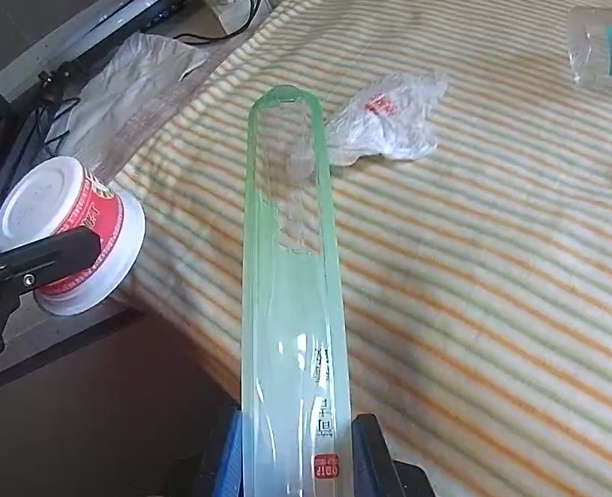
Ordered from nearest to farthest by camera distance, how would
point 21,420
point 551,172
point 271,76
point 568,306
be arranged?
point 568,306 < point 551,172 < point 271,76 < point 21,420

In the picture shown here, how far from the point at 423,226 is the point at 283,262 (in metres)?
0.109

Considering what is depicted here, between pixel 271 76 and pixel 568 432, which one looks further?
pixel 271 76

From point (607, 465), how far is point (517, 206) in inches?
5.14

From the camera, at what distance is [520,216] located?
0.211m

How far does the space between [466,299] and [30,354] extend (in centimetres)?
33.6

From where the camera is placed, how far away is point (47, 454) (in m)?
0.508

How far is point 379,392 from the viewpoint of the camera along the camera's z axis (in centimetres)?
19.0

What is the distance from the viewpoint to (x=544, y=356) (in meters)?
0.164

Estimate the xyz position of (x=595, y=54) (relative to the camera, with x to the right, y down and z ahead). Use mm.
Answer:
(174, -123, 223)

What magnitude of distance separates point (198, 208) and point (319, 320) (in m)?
0.182

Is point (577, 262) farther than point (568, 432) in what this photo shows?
Yes

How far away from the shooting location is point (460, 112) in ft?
0.883

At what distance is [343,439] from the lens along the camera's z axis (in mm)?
115

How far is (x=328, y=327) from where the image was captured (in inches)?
5.17

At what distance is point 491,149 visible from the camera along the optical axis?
24.5 centimetres

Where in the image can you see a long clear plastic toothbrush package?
(295, 306)

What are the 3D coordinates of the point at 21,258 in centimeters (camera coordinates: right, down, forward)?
(-10.9, 0.1, 15.3)
